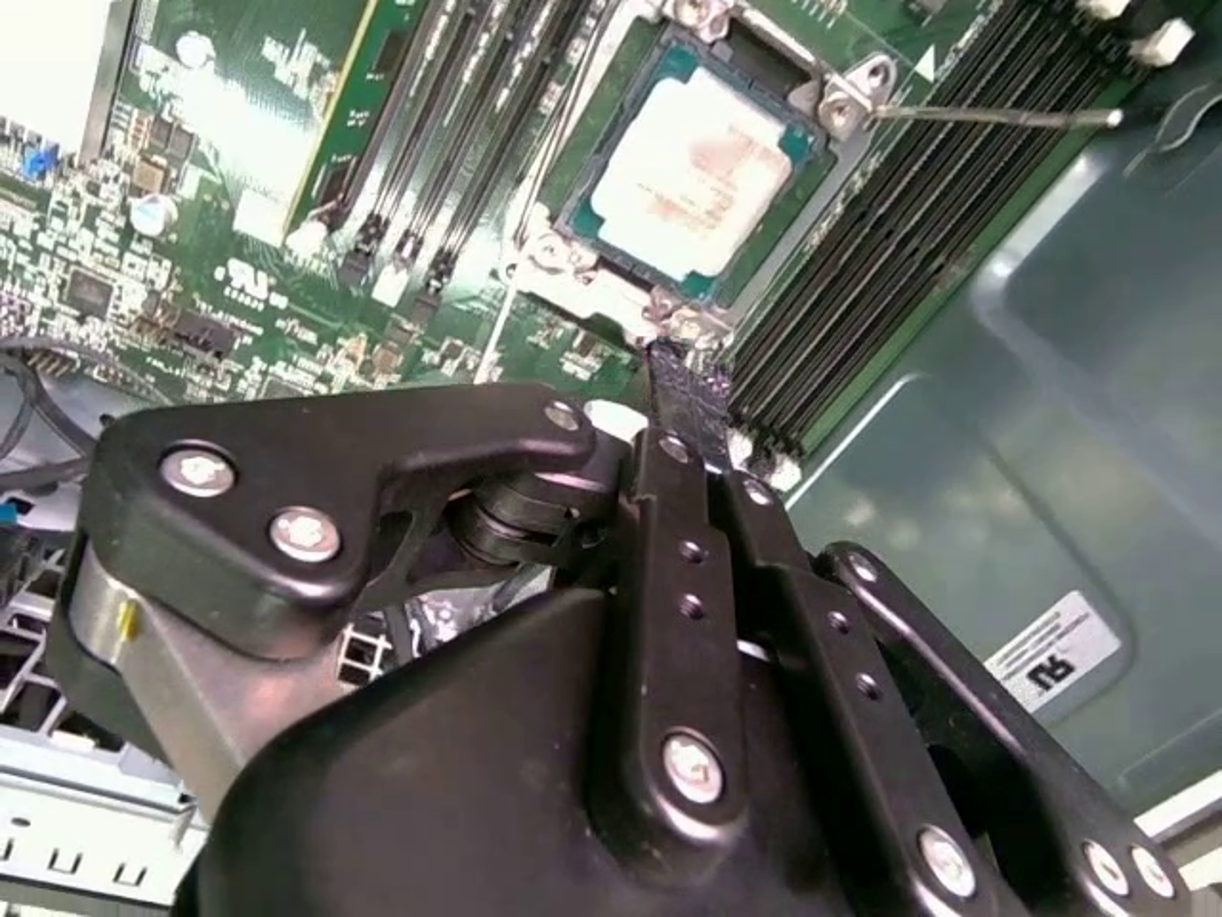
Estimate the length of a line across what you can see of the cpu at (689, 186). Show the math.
Actual size ≈ 5.9 cm
Opposite edges: (636, 277), (753, 80)
Size in the image = √((753 - 636)² + (277 - 80)²) = 229 px
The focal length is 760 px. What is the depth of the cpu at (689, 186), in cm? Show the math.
Distance = focal length × actual size / size in the image = 760 × 5.9 / 229 = 19.6 cm
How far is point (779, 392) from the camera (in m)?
0.244
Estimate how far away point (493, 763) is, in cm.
6.3
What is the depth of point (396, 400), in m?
0.097
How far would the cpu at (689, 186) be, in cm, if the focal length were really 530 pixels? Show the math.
Distance = focal length × actual size / size in the image = 530 × 5.9 / 229 = 13.7 cm
